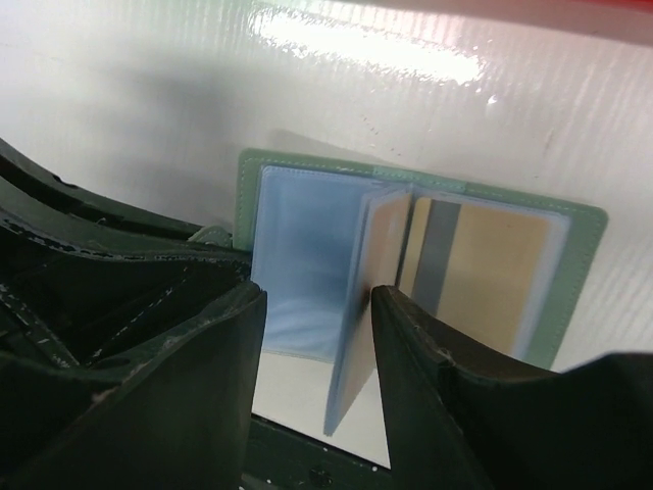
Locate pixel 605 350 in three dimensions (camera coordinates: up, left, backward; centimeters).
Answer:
(-5.0, -12.9, -18.1)

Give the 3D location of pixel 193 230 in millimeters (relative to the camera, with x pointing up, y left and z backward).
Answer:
(5, 57, -173)

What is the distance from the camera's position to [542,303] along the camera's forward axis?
0.591ft

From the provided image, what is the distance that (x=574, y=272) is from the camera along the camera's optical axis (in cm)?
17.4

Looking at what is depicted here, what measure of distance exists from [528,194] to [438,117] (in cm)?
5.1

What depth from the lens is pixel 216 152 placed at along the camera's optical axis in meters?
0.201

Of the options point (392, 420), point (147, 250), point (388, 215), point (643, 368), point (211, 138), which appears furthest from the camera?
point (211, 138)

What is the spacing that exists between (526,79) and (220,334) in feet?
0.505

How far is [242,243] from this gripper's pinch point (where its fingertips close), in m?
0.053

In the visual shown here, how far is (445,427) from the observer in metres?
0.063

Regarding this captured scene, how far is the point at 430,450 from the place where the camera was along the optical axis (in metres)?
0.072

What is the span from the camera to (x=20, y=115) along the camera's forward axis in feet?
0.728

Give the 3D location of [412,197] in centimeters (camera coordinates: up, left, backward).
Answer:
(2.0, -4.0, -18.0)

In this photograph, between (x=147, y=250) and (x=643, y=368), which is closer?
(x=643, y=368)

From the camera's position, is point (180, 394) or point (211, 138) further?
point (211, 138)

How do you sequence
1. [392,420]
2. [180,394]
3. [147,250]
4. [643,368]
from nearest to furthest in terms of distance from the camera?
[643,368] < [180,394] < [392,420] < [147,250]

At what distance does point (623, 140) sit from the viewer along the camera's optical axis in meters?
0.159

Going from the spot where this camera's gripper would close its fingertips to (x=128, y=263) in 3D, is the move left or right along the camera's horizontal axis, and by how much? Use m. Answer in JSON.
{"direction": "left", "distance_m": 0.065}

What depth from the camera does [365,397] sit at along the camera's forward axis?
22.0cm

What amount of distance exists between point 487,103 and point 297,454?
219 mm

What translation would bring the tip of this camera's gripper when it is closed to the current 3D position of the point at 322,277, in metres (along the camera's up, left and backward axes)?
(0.002, -0.002, -0.036)

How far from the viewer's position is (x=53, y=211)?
119mm

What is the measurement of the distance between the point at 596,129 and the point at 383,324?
12.1 centimetres

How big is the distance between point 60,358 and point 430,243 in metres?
0.148

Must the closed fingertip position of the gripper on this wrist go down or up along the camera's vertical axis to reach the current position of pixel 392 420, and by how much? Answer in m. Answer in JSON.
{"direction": "down", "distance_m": 0.030}

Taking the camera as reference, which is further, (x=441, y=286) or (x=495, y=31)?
(x=441, y=286)

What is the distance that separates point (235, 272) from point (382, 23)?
124 mm
